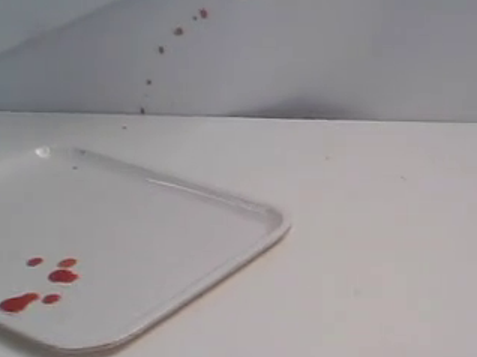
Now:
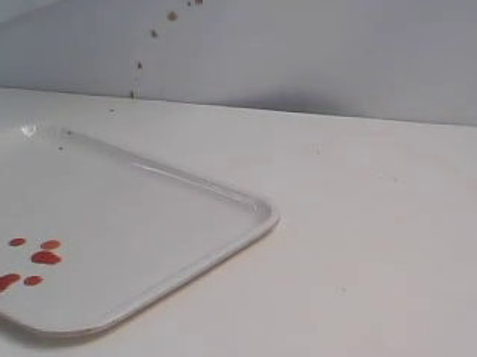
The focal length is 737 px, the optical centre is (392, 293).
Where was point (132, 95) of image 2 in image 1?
[143, 111]
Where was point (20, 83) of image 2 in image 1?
[32, 105]
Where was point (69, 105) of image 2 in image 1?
[81, 125]
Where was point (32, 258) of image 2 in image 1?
[49, 277]
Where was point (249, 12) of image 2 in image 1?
[253, 23]
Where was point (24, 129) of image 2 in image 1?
[38, 151]
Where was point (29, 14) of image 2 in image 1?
[38, 37]
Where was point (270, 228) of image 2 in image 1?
[282, 236]
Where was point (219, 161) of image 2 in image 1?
[230, 171]
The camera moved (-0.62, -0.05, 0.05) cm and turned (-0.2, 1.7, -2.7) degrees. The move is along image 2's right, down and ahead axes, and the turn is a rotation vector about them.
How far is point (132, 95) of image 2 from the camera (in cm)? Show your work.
Match in image 1: (143, 111)
Lens distortion: small
Corrected for the turn = (143, 111) rotated by (0.2, -1.7, 2.7) degrees = (127, 94)
Disparity in x = 127 - 132 = -5 px, too small to triangulate
Depth ≈ 70.4 cm
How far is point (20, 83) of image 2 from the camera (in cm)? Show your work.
Match in image 1: (32, 105)
Lens distortion: small
Corrected for the turn = (32, 105) rotated by (0.2, -1.7, 2.7) degrees = (14, 82)
Disparity in x = 14 - 20 = -6 px, too small to triangulate
Depth ≈ 69.8 cm
